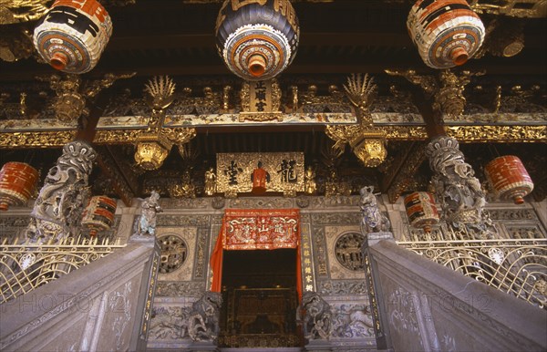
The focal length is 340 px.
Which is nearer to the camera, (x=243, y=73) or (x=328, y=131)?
(x=243, y=73)

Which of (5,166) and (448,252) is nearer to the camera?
(448,252)

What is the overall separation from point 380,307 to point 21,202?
5.49m

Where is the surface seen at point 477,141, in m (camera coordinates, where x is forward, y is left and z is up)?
(5.23, -3.17, 0.53)

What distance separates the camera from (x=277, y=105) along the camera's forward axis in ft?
17.5

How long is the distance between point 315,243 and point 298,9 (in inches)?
159

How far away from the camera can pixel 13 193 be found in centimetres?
509

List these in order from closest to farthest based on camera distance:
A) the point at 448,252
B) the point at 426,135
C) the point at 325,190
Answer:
1. the point at 448,252
2. the point at 426,135
3. the point at 325,190

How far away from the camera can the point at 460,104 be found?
15.7 feet

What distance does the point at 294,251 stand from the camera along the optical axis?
8.35 metres

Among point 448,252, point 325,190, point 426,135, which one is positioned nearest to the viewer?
point 448,252

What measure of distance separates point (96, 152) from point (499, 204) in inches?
308

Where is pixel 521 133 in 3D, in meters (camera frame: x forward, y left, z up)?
(5.34, -3.95, 0.67)

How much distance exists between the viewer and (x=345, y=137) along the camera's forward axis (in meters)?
5.17

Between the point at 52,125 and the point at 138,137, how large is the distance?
63.3 inches

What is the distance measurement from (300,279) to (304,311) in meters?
0.72

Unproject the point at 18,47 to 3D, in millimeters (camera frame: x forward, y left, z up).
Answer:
(4508, 3418, 1718)

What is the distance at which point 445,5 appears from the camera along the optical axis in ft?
10.5

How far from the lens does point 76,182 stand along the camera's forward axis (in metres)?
4.50

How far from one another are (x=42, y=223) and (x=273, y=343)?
5543 millimetres

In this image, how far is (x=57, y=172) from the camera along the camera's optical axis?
4.38m

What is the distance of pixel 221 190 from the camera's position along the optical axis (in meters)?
6.16
